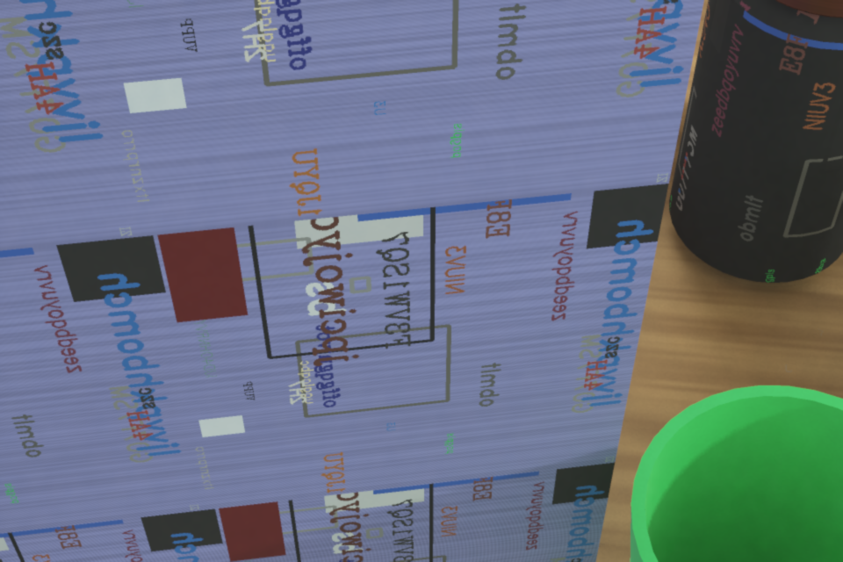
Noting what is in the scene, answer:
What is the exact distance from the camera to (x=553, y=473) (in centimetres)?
33.3

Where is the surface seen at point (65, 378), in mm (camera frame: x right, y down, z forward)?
(-69, 19, 280)

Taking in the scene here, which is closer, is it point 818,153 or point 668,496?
point 668,496

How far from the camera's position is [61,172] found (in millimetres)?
236

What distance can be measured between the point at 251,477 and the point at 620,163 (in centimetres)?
11.5

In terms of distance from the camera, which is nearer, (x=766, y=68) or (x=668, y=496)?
(x=668, y=496)

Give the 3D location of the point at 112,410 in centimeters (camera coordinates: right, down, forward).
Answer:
(-6.2, 2.6, 29.0)

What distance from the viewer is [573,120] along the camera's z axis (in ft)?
0.796

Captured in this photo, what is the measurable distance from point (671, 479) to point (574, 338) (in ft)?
0.214

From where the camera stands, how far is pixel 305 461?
315mm

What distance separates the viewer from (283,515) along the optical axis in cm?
33.1

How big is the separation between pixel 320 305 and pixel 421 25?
0.228 ft

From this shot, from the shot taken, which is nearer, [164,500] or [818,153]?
[164,500]

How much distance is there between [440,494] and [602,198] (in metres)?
0.102

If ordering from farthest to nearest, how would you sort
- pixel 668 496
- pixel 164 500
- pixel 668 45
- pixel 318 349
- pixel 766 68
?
pixel 766 68, pixel 668 496, pixel 164 500, pixel 318 349, pixel 668 45

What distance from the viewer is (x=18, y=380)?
0.279 m

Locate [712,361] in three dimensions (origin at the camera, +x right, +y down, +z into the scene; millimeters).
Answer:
(93, 26, 464)

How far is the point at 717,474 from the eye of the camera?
0.352m

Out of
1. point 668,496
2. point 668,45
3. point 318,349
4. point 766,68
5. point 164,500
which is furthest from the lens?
point 766,68

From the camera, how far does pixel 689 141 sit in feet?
1.513

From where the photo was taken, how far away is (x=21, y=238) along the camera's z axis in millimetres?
247

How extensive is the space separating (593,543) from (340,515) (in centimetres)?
6.9

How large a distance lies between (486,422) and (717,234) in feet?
0.599
